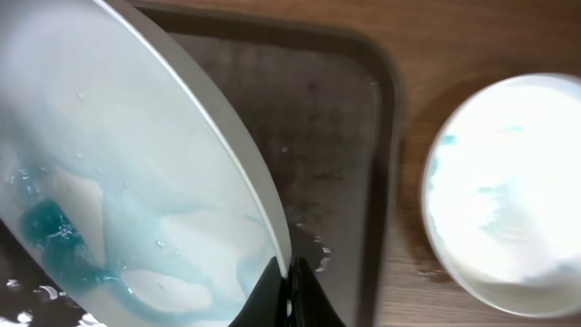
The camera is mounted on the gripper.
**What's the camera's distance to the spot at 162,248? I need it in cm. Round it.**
About 13 centimeters.

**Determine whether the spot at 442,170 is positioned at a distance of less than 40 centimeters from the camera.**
Yes.

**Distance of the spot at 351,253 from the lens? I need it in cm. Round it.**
About 23 centimeters.

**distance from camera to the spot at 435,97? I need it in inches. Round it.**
About 9 inches.

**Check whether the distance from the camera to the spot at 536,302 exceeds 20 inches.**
No.

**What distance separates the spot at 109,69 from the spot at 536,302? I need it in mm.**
About 324 millimeters.

